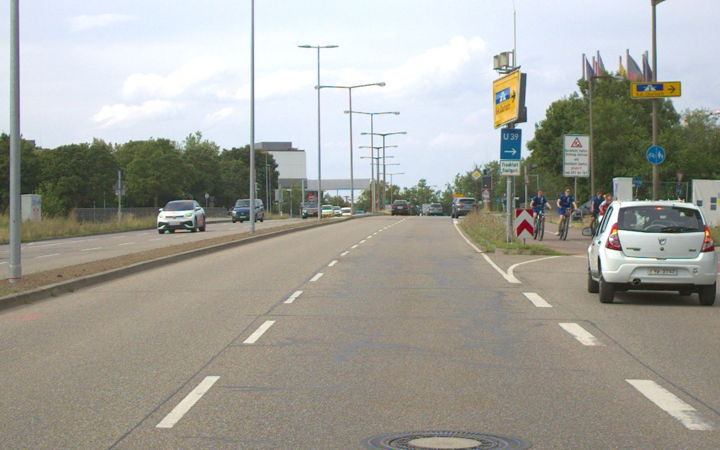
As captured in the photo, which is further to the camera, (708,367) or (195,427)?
(708,367)

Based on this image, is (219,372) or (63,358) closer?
(219,372)

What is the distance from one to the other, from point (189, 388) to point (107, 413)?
1.66m

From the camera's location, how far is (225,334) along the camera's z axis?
17928mm

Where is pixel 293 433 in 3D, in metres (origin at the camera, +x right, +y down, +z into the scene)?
(-0.44, 1.35, 10.42)

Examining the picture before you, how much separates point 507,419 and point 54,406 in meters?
3.33

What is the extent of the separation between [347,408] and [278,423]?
87 cm

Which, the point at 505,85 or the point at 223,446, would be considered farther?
the point at 505,85

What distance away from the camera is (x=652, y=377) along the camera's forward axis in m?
13.9

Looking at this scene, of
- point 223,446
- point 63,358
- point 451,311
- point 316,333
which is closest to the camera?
point 223,446

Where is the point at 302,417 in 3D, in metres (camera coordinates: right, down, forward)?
(-0.40, 1.34, 11.15)

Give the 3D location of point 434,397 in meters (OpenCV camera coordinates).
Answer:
(0.58, 1.33, 12.35)

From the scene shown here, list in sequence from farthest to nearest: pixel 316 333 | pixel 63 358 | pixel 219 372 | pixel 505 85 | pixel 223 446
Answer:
pixel 505 85 → pixel 316 333 → pixel 63 358 → pixel 219 372 → pixel 223 446

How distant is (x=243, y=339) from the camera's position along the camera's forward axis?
17.4 meters

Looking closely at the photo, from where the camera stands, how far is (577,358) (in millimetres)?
15435

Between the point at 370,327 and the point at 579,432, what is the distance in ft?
28.0

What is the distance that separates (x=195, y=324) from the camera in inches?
760

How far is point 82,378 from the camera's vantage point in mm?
13508

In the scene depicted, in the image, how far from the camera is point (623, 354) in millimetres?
15939

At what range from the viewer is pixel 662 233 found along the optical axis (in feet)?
74.9

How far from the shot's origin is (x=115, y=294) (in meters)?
25.5

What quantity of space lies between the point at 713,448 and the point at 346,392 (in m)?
3.56

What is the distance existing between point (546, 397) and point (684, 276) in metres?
10.5
